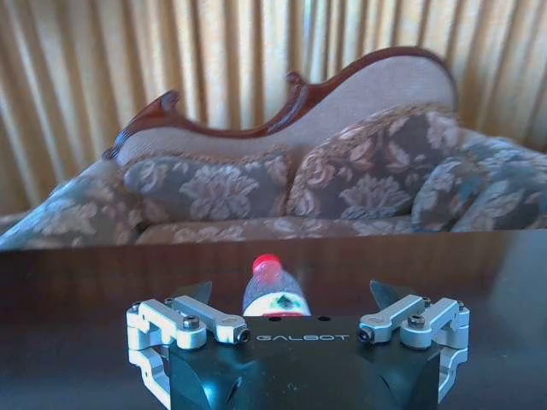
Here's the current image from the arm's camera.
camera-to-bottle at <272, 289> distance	0.31 metres
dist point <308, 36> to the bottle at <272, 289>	1.96 metres
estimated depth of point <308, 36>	1.94 metres
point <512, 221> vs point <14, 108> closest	Point <512, 221>
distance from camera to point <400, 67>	1.53 metres
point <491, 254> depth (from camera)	0.47 metres
